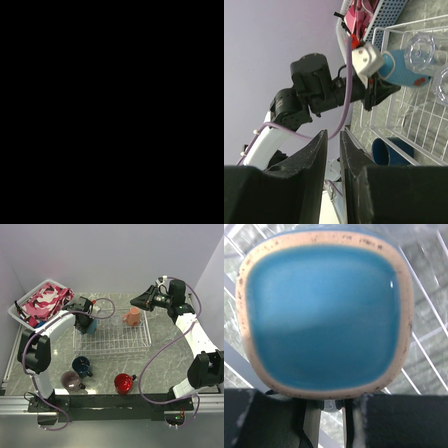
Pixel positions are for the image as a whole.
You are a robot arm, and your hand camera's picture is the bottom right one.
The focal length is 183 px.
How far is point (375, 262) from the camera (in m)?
0.047
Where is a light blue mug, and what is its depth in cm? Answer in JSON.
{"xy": [325, 317], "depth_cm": 5.2}
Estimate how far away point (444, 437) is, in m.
0.030
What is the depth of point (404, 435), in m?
0.030
